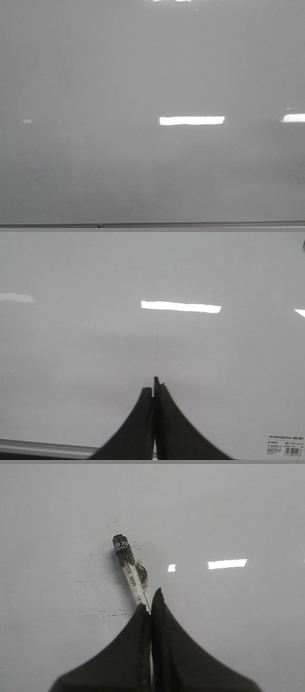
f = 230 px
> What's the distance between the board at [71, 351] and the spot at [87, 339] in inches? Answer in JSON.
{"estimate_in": 1.0}
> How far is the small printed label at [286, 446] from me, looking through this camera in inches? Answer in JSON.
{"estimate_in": 12.3}
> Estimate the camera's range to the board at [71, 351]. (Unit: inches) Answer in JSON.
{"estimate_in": 12.3}
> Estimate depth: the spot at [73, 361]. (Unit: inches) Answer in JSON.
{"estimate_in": 12.3}
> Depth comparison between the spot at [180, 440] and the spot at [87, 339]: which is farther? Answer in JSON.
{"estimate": "spot at [87, 339]"}
